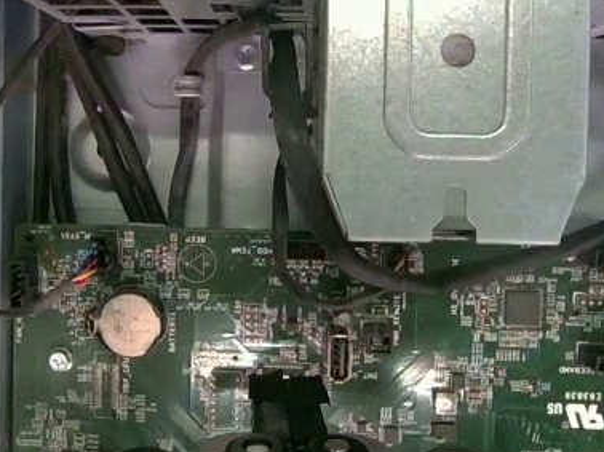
Q: With a horizontal ruler's zero at the left edge of the photo, which has the smaller reading, the metal drive cage or the round coin battery @ [128, 325]?
A: the round coin battery
Q: If the photo were flipped upside down, which of the metal drive cage or the round coin battery @ [128, 325] would end up nearer the top edge?
A: the round coin battery
Q: From the camera's view, to catch the metal drive cage before it topples sideways into the round coin battery @ [128, 325], put the support on its left or right side?
A: left
Q: If a photographer sorted just the metal drive cage and the round coin battery @ [128, 325] into near and far layers, would the metal drive cage go in the foreground or the background?
A: the foreground
Q: If the camera were focused on the round coin battery @ [128, 325], would switching to the metal drive cage mean focusing farther away?
A: no
